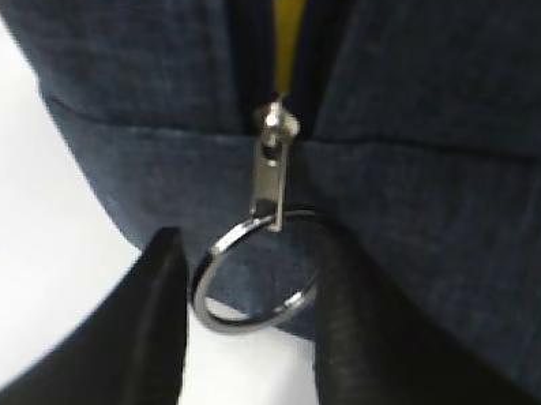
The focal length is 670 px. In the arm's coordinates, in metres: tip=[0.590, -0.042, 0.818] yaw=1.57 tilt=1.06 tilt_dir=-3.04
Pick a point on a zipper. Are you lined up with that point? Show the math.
Zipper: at (275, 158)
Where the gripper would land if it went straight down: (285, 373)
Gap right in the picture: about 0.009 m
Gap up in the picture: about 0.008 m
Picture right, in the arm's axes = (cos(yaw), sin(yaw)) = (cos(1.57), sin(1.57)) = (0.001, 1.000)
Picture up, in the arm's axes = (-sin(yaw), cos(yaw)) = (-1.000, 0.001)
Move = gap right * picture right + gap up * picture up = 0.009 * (0.001, 1.000) + 0.008 * (-1.000, 0.001) = (-0.008, 0.009) m
Goal = tip + move = (0.590, -0.042) + (-0.008, 0.009) = (0.582, -0.033) m
Distance to move = sqrt((-0.008)^2 + 0.009^2) = 0.012 m
Lined up (within 0.02 m)? 0.012 < 0.02, so yes
